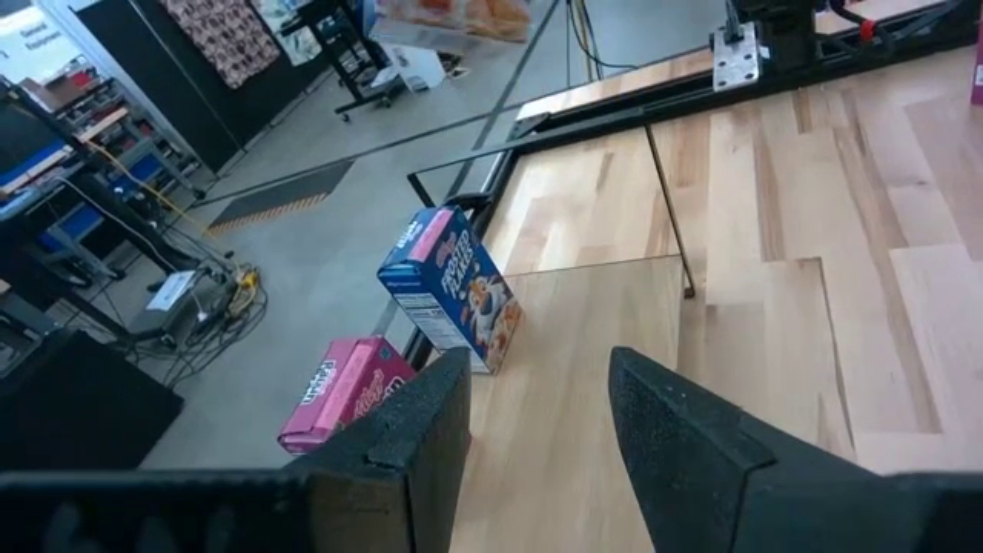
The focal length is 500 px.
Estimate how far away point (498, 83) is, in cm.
367.3
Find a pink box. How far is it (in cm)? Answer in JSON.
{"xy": [363, 370], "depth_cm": 28.5}
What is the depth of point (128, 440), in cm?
214.6
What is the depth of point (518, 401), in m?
0.38
